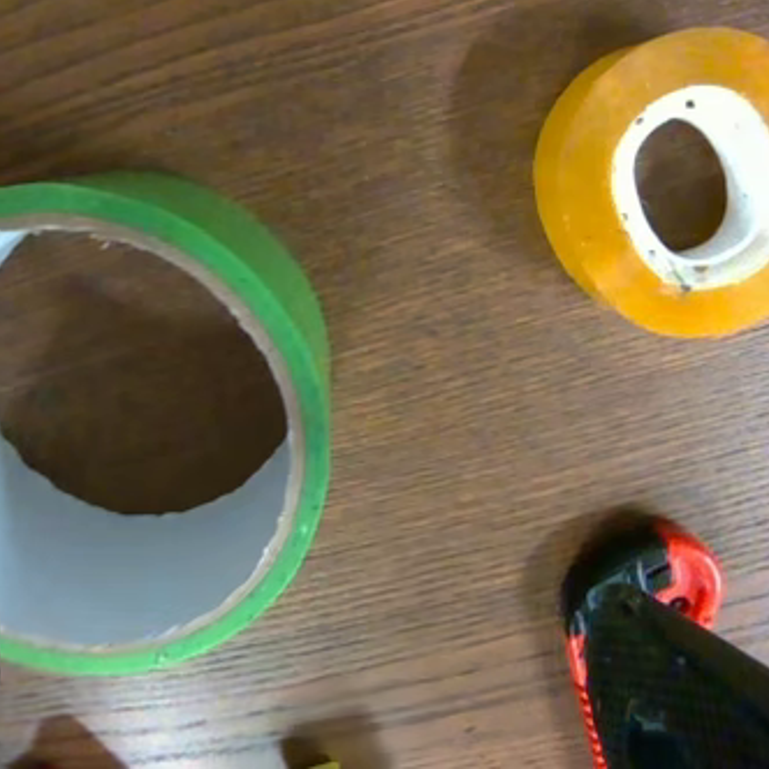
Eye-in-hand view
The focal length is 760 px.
If the yellow tape roll located at (691, 179) and the green roll located at (70, 425) were packed into a tray keeping their left-to-right order from the photo, which end would the yellow tape roll located at (691, 179) go in, left or right?
right
Moving the center of a region of interest from the yellow tape roll located at (691, 179) over to the green roll located at (70, 425), is the horizontal move to the left or right?
left
With y measured upward from the image's bottom edge, is the y of the green roll located at (70, 425) less than the y of the yellow tape roll located at (691, 179)?
yes
